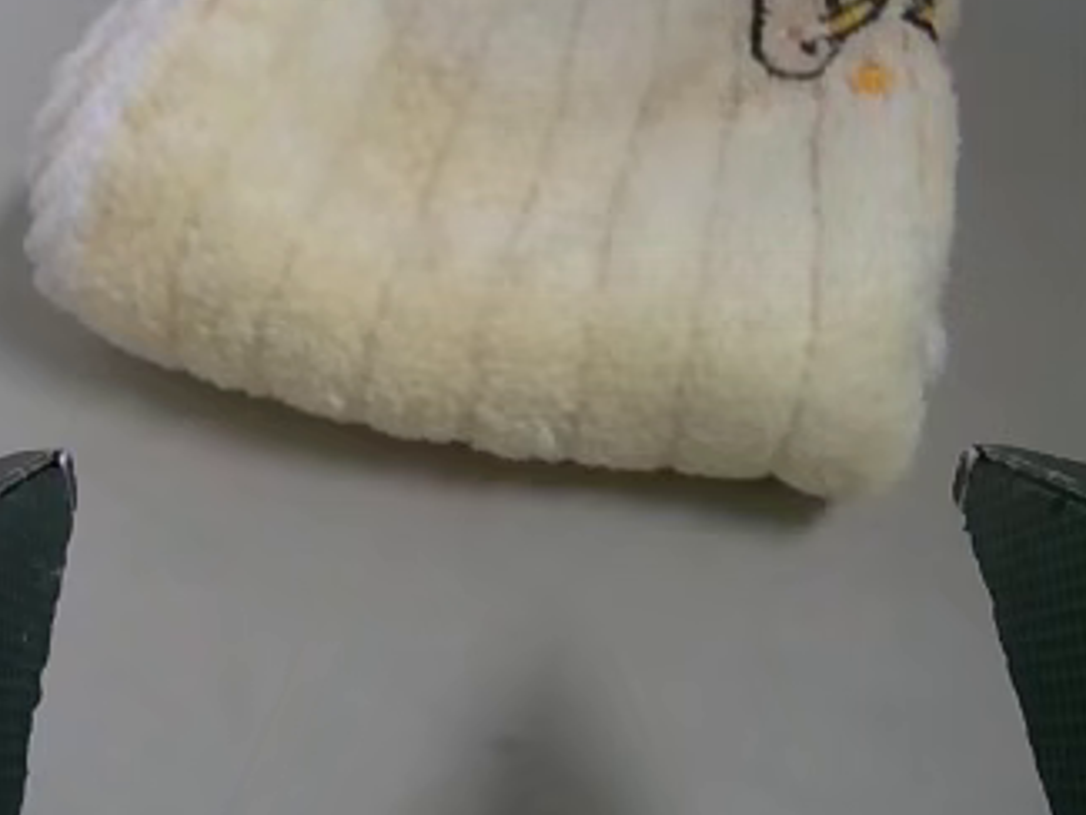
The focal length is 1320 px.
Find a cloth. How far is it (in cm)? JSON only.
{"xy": [519, 138], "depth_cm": 17.7}
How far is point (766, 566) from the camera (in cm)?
15.6
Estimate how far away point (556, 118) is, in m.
0.180
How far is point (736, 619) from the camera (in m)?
0.150
